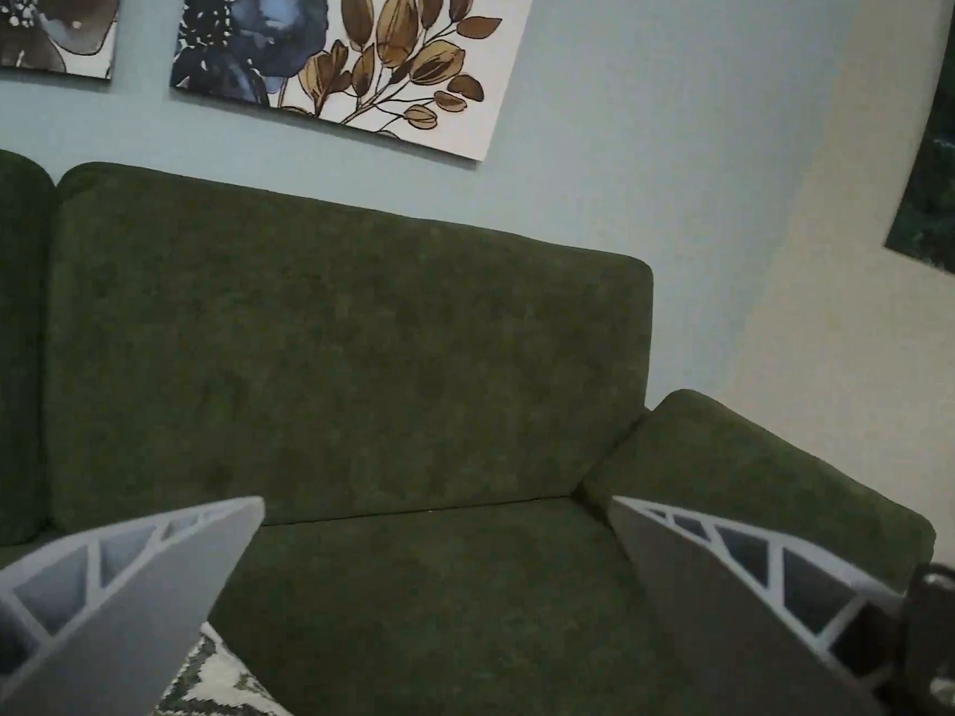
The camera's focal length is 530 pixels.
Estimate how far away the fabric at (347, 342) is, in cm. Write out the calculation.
Physical size ≈ 43.7 cm
Opposite edges: (340, 517), (354, 208)
Apparent size = √((354 − 340)² + (517 − 208)²) = 309 px
Depth = focal length × physical size ÷ apparent size = 530 × 43.7 ÷ 309 = 75.0 cm
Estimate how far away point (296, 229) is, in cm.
69.2
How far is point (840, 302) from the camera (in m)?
1.528
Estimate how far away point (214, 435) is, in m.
0.650
